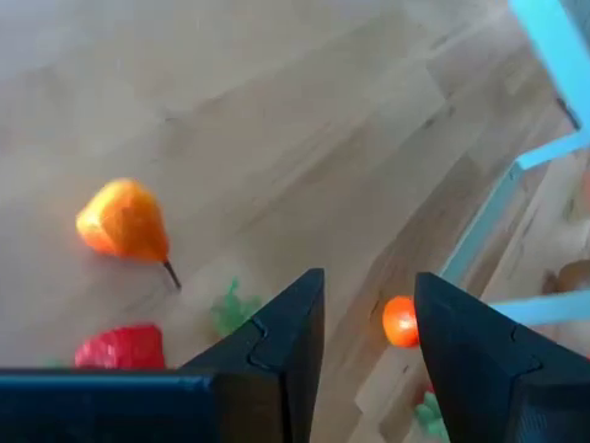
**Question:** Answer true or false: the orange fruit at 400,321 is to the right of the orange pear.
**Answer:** true

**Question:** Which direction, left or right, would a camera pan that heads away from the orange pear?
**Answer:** right

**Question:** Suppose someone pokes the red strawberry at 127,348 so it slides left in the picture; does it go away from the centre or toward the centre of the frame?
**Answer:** away from the centre

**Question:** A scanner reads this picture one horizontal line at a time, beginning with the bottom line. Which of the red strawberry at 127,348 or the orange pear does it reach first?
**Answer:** the red strawberry

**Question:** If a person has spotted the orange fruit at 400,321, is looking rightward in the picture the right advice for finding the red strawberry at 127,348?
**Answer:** no

